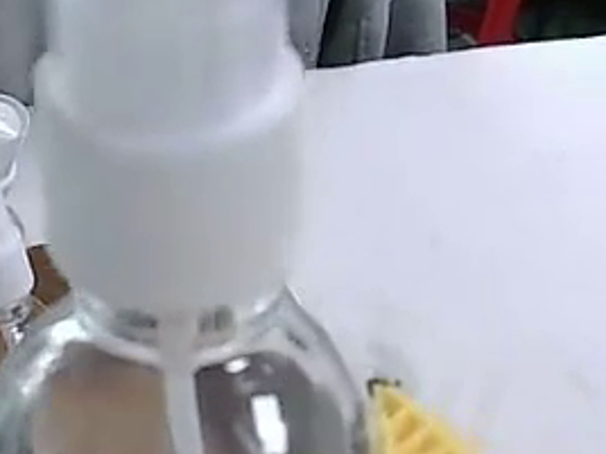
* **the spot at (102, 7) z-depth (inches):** 3.0
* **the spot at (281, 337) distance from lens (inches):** 3.9
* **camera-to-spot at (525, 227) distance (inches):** 22.2
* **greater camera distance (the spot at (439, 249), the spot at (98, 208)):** spot at (439, 249)
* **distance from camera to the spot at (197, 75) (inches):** 3.1
